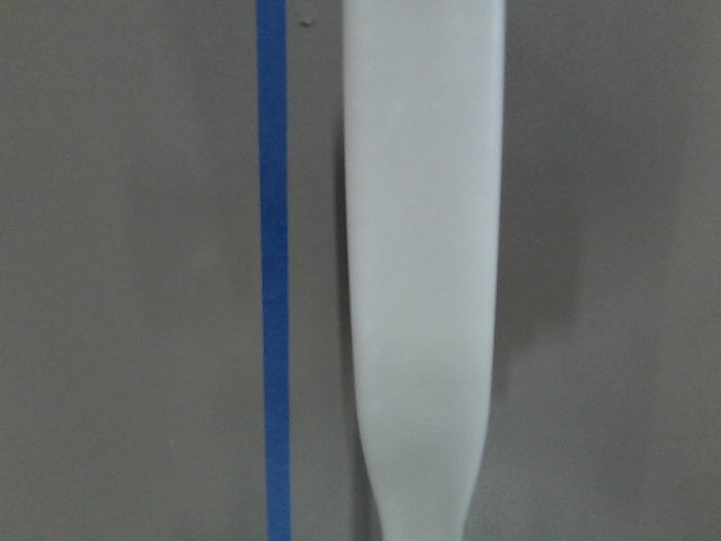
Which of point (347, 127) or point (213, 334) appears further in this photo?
point (213, 334)

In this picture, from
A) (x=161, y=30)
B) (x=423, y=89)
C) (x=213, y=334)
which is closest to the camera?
(x=423, y=89)

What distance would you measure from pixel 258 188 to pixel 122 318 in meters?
0.075

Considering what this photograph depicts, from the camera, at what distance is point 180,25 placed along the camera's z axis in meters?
0.173

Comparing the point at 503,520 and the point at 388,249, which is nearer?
the point at 388,249

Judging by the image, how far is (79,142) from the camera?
185mm

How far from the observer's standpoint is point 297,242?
0.621 ft

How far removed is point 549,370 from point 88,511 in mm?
201

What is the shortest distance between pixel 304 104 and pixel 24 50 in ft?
0.322

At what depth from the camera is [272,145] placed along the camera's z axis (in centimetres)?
18.2

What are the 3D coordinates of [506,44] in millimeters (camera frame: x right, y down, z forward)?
(47, -73, 169)

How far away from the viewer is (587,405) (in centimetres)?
19.8

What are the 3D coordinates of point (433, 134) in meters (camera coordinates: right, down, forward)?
(0.019, -0.035, 0.136)

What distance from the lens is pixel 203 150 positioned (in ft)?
0.601

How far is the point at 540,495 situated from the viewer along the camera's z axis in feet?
0.683

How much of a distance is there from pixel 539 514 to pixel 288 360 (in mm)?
119

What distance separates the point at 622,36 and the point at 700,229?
71 mm

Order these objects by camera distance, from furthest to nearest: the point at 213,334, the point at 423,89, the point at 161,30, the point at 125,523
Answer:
the point at 125,523 → the point at 213,334 → the point at 161,30 → the point at 423,89

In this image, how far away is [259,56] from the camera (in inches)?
6.86

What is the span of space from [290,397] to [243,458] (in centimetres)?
3.4

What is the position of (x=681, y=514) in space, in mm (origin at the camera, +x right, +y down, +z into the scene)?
(127, 98, 206)

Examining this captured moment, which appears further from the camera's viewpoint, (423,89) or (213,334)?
(213,334)

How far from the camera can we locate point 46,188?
0.622 feet
